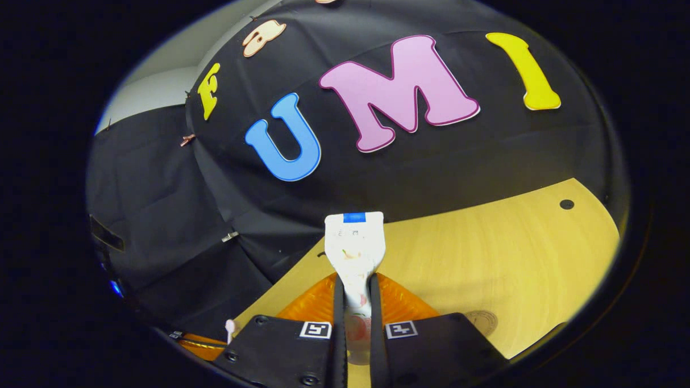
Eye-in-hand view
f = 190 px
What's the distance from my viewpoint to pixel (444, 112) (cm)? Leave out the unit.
37.4

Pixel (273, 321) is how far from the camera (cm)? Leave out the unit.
6.3

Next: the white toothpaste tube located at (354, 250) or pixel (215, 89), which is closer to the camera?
white toothpaste tube located at (354, 250)

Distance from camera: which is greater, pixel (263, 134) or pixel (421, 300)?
pixel (263, 134)

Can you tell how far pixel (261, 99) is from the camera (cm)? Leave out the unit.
53.4

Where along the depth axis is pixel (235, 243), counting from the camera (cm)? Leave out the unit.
84.9

